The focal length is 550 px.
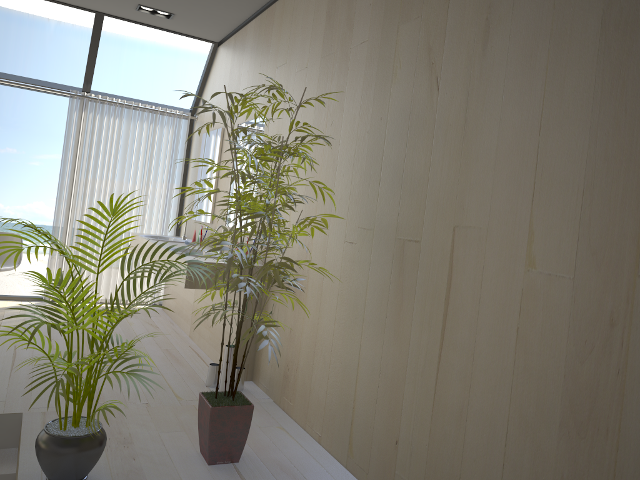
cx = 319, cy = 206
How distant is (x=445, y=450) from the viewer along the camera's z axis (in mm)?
2001

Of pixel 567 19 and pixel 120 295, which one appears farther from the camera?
pixel 120 295

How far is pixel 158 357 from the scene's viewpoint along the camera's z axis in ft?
13.1

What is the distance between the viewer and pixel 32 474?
85.8 inches

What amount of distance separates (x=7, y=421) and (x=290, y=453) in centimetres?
140

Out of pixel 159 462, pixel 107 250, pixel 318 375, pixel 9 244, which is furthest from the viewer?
pixel 9 244

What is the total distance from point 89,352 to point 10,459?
133 cm

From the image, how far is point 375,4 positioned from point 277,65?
1286 millimetres

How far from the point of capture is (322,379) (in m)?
2.86

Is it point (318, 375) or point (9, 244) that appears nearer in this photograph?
point (318, 375)

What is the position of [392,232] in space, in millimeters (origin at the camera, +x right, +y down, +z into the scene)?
(321, 113, 2463)

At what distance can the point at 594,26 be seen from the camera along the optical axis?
5.42 ft

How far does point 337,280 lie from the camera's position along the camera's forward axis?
2.85 metres

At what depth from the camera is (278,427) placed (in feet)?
9.73

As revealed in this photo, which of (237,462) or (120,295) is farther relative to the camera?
(120,295)

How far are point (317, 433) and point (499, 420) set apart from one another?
1.29m

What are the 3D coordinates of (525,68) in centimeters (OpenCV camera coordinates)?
(70, -47, 188)

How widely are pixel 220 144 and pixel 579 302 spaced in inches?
152

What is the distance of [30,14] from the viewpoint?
47.1 ft

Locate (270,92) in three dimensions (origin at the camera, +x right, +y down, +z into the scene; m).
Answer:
(-0.36, -0.83, 4.04)

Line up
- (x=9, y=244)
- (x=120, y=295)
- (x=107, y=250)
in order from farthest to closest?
(x=120, y=295) > (x=9, y=244) > (x=107, y=250)

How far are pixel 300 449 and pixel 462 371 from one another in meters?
1.14

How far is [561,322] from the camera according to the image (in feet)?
5.36
